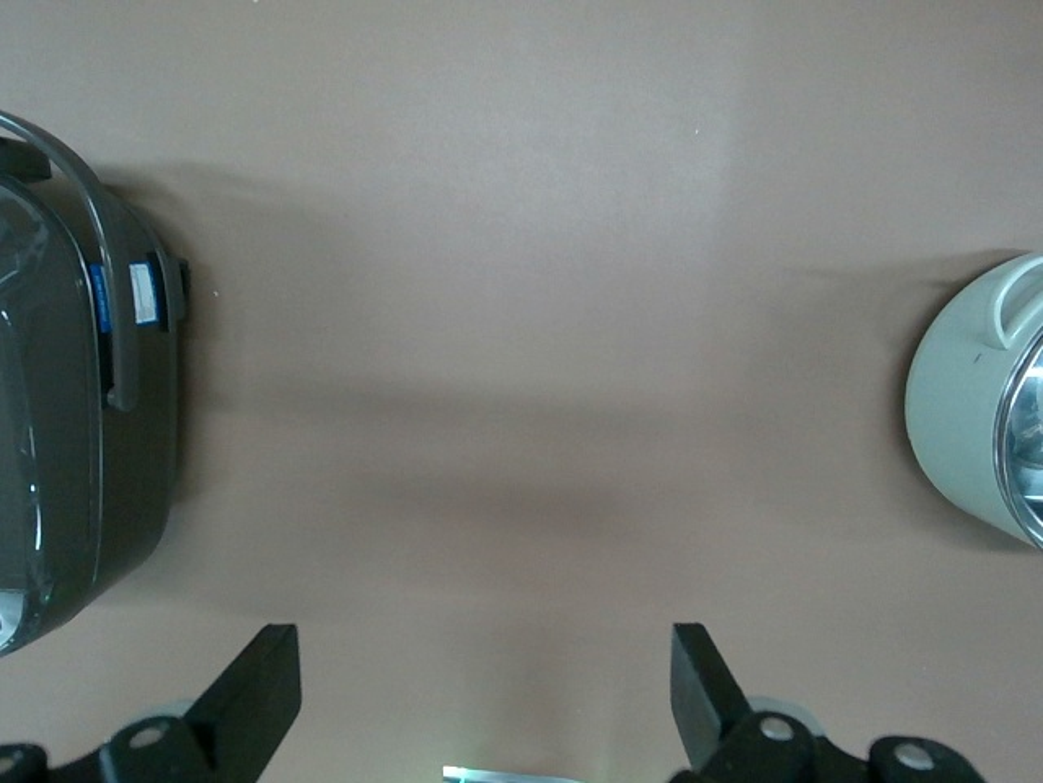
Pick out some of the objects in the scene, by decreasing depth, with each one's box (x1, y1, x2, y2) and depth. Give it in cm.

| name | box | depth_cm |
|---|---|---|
| light green pot | [906, 254, 1043, 546] | 47.4 |
| dark gray plastic container | [0, 113, 187, 654] | 41.7 |

